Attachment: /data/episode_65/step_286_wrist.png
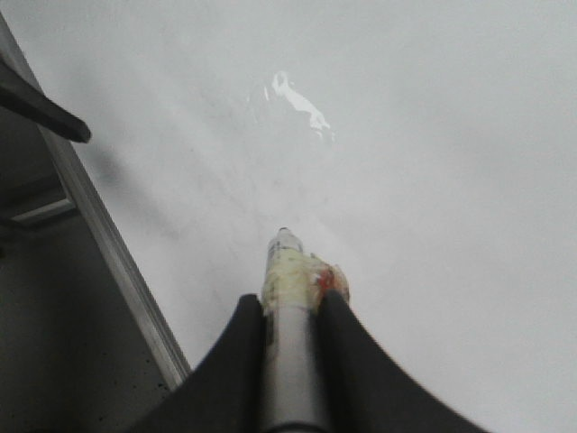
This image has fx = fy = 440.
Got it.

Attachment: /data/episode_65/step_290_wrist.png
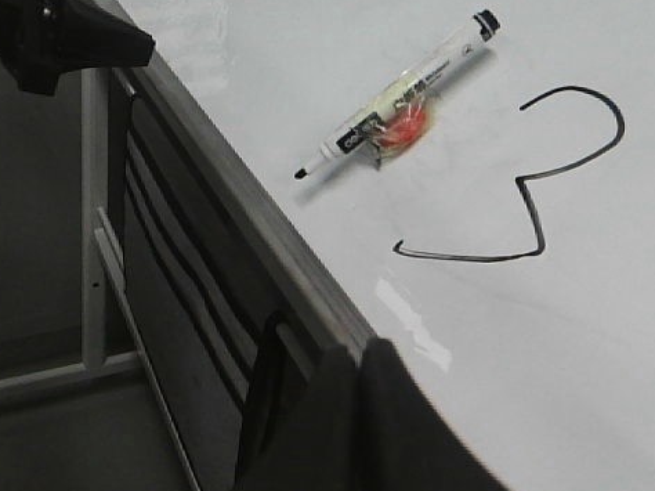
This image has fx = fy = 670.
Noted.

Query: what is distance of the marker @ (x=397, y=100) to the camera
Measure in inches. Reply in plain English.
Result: Depth: 14 inches.
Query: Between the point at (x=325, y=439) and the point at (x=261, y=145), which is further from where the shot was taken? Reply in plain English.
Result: The point at (x=261, y=145) sits farther back.
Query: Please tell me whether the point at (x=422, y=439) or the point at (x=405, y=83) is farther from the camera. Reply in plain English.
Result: That's the point at (x=405, y=83).
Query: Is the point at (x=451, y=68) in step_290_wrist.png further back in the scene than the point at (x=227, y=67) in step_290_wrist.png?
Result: No.
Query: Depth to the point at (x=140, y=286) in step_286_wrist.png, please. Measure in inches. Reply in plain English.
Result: 12 inches from the camera.
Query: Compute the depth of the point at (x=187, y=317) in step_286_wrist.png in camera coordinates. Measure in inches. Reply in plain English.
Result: Approximately 11 inches.
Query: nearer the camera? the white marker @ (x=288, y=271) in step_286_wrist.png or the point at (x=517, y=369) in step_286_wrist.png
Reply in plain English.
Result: The white marker @ (x=288, y=271) in step_286_wrist.png, by the look of it.
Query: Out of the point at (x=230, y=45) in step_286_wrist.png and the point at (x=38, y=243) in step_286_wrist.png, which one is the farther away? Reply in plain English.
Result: The point at (x=38, y=243) in step_286_wrist.png is further.
